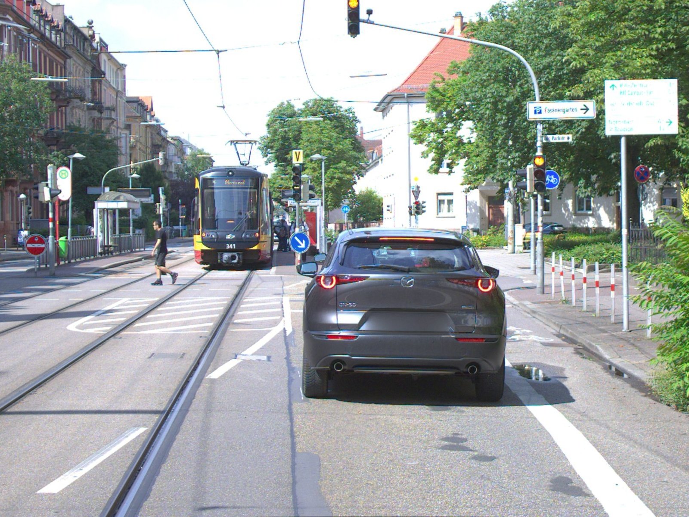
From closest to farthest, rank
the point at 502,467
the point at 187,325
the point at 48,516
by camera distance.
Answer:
the point at 48,516
the point at 502,467
the point at 187,325

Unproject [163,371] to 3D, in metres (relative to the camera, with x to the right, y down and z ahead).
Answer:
(-1.87, 1.16, 15.29)

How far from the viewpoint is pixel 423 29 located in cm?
3235

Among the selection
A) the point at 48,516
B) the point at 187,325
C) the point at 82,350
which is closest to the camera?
the point at 48,516

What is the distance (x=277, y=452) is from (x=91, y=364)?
6.65 metres

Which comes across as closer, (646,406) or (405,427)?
(405,427)

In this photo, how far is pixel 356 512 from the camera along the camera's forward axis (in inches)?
309

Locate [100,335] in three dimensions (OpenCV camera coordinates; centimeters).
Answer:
(-332, 104, 2018)

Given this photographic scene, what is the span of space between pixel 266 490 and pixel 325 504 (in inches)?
20.9

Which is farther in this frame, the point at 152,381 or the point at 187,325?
the point at 187,325

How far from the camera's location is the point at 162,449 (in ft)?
33.7

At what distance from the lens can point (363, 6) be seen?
32136 mm

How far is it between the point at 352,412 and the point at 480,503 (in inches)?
156

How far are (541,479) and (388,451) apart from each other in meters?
1.30

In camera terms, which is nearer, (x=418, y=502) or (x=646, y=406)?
(x=418, y=502)

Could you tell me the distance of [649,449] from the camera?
10578mm

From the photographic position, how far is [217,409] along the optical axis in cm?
1225

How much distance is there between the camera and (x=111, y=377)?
14639 mm

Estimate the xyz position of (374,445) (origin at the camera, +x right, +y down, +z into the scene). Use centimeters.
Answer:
(21, 131, 1046)

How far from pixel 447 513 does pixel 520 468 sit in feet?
5.00

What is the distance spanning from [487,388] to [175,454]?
395 cm

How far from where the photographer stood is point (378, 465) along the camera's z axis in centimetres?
957

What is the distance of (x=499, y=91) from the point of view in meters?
52.2
